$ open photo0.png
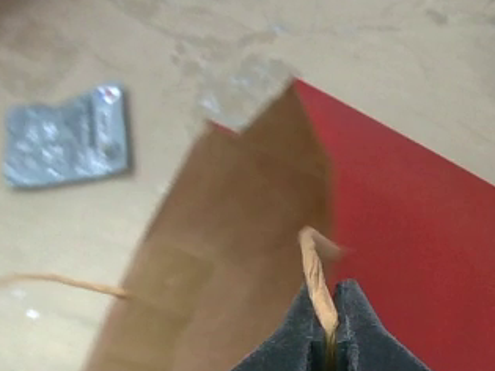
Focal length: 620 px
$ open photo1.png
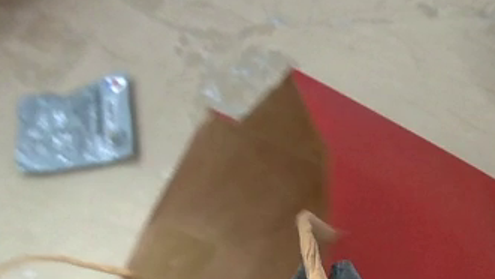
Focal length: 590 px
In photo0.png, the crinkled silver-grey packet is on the left.
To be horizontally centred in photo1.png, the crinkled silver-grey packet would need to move right.
